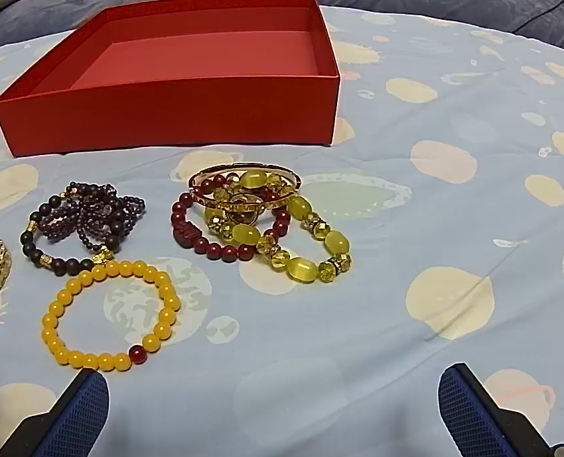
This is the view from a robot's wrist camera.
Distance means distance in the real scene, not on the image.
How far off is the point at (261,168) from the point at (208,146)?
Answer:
4.6 centimeters
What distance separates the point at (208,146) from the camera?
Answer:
26.6 centimeters
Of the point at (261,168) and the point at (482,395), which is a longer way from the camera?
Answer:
the point at (261,168)
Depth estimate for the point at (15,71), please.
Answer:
41.0 centimeters
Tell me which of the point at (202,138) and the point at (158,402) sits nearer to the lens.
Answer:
the point at (158,402)
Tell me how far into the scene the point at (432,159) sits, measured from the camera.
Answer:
26.1 centimeters
